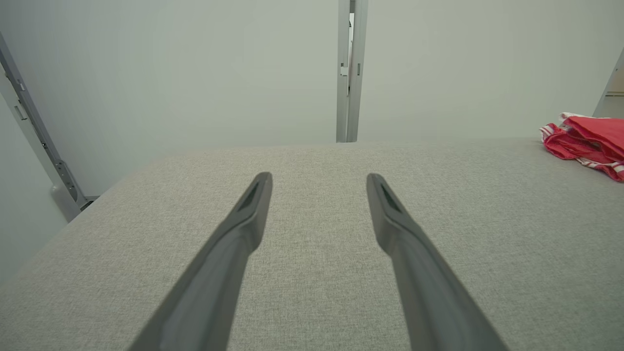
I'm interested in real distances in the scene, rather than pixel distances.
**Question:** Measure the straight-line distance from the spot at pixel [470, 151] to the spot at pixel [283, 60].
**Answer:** 56 cm

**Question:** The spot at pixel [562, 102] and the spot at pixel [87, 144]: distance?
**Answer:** 172 cm

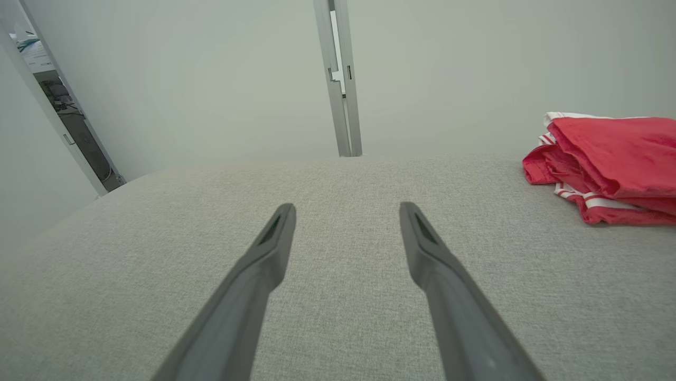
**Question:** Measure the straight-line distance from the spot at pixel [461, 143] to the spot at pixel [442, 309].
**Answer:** 78 cm

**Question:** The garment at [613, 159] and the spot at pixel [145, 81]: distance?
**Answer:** 116 cm

